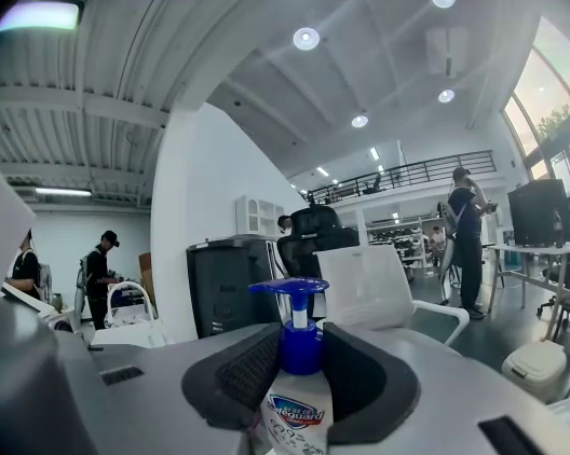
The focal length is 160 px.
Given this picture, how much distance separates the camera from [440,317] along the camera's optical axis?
1.491ft

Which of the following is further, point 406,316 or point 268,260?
point 268,260

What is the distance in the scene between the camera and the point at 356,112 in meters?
5.019

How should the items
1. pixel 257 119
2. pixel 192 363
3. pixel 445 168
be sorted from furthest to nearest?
pixel 257 119 → pixel 445 168 → pixel 192 363

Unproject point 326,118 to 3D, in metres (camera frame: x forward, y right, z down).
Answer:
(5.424, 1.452, -4.106)

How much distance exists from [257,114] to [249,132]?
71.8 cm

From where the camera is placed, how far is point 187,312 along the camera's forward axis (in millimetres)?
1078

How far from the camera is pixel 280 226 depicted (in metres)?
3.142

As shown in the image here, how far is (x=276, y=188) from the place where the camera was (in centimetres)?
376.7

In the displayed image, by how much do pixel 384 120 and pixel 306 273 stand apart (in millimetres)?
6811

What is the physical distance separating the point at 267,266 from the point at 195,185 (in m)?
1.774

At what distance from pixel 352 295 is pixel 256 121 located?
675.4 centimetres

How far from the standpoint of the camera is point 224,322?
988 millimetres

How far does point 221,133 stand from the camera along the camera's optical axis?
2.793m

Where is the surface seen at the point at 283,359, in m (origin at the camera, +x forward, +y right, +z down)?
(0.088, -0.003, 0.086)

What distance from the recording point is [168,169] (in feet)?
3.871

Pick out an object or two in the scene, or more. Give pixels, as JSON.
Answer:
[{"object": "soap dispenser", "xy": [300, 404]}]

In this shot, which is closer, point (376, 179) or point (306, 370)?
point (306, 370)
